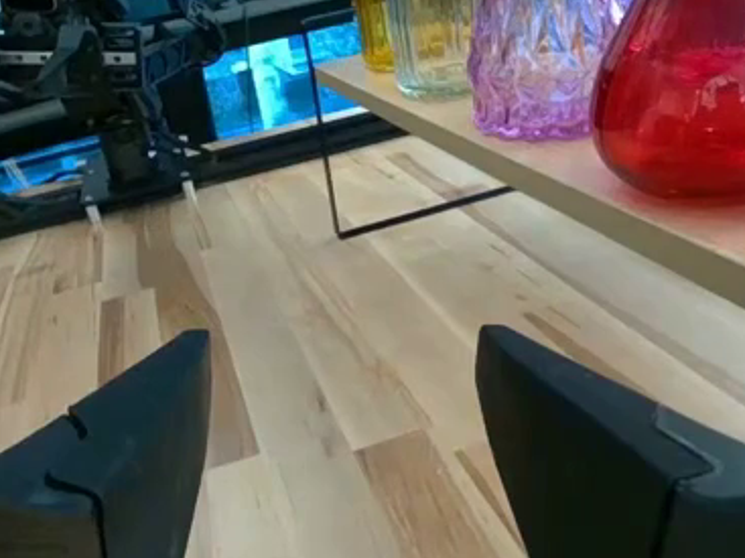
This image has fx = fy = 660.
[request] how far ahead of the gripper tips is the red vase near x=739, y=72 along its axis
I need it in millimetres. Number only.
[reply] 76
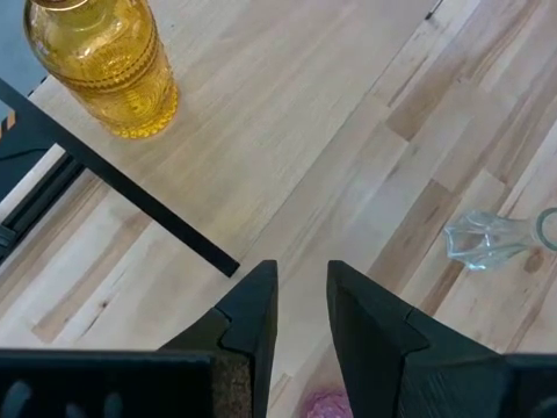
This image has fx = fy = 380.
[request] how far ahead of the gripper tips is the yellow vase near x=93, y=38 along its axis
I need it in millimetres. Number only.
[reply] 103
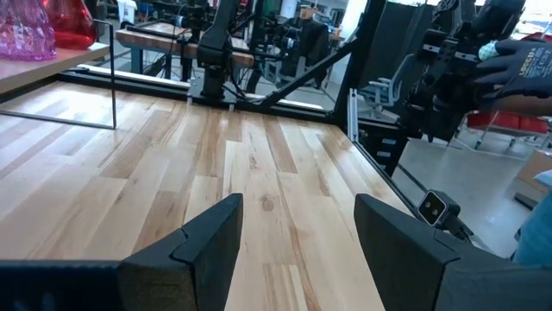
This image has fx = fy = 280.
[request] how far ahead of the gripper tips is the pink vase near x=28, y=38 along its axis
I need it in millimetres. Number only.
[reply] 213
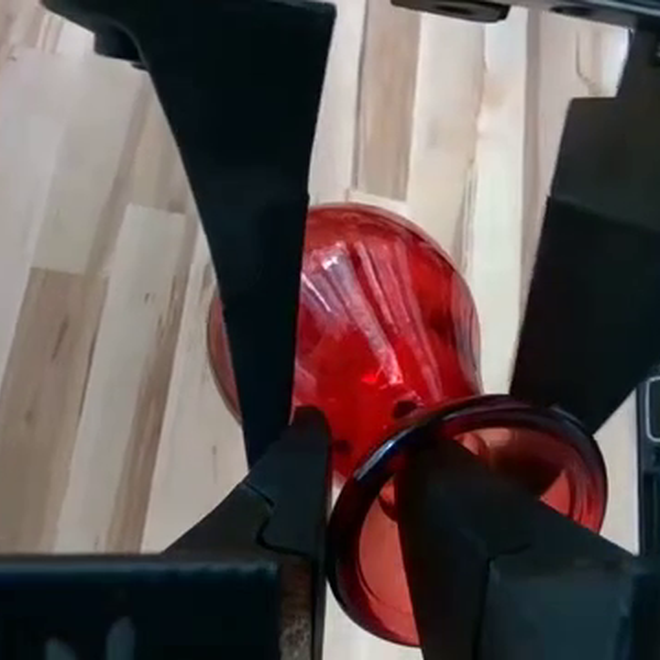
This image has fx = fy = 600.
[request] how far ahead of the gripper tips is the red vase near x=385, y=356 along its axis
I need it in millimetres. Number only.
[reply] 14
